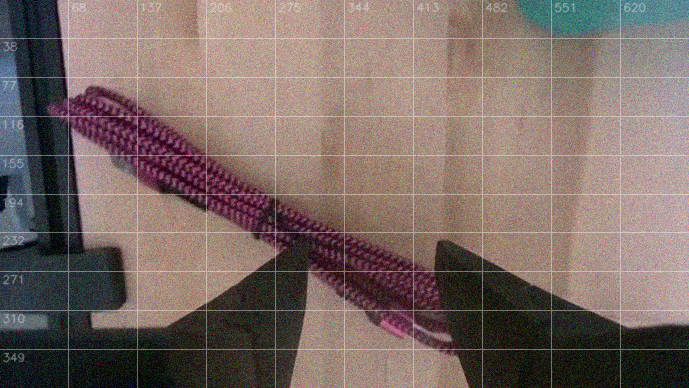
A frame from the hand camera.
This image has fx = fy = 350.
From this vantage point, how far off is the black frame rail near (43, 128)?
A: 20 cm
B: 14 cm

B

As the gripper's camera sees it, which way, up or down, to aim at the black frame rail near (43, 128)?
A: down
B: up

B

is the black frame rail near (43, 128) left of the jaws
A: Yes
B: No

A

